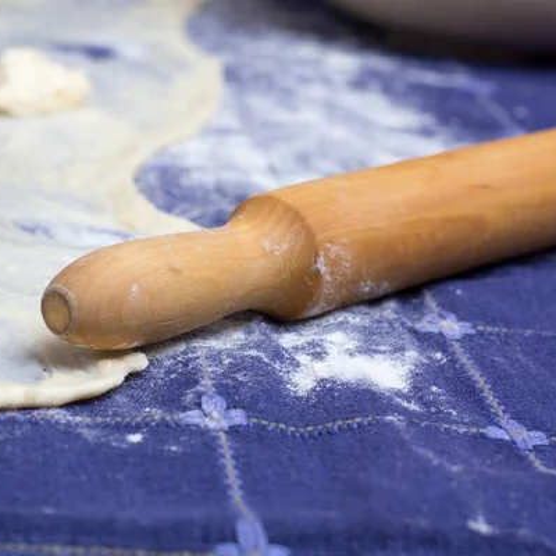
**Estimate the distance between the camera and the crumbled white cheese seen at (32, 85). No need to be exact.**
About 75 centimeters.

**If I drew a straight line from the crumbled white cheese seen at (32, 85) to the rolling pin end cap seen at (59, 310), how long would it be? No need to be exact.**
Around 28 centimeters, point to point.

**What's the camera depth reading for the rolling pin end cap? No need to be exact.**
It's roughly 50 centimeters from the lens.

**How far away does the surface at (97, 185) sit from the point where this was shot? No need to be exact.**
67 centimeters.

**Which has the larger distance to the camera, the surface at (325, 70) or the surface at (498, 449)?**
The surface at (325, 70) is the more distant one.

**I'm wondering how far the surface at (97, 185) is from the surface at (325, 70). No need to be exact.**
I'd say 26 centimeters.

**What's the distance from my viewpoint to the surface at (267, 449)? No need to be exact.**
That's 49 centimeters.

